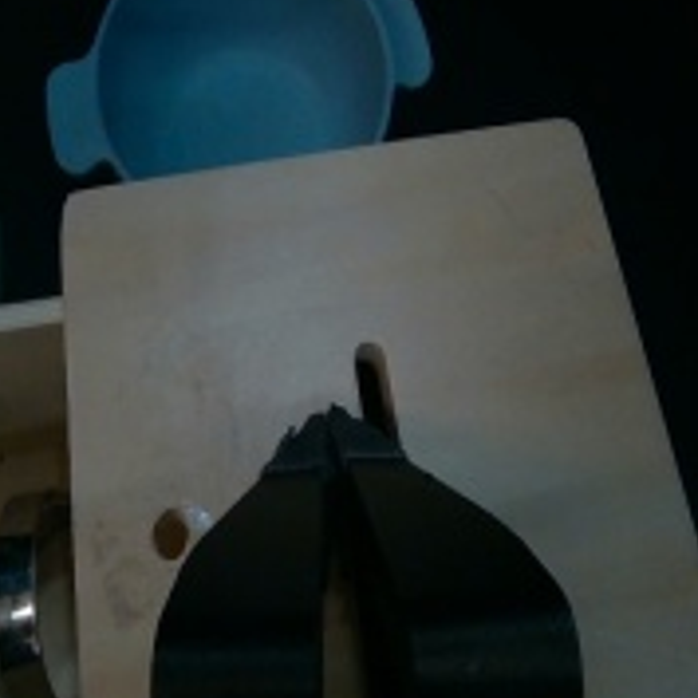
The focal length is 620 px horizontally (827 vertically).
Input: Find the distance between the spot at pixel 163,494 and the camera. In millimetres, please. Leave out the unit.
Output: 131
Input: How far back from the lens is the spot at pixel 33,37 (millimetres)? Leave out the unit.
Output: 329
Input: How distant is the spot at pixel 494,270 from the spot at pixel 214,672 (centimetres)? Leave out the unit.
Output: 11.1
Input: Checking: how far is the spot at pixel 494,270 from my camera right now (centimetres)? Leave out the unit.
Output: 15.7
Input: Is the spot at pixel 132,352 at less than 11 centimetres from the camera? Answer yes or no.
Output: No
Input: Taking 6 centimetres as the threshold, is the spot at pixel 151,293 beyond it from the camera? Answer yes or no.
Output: Yes
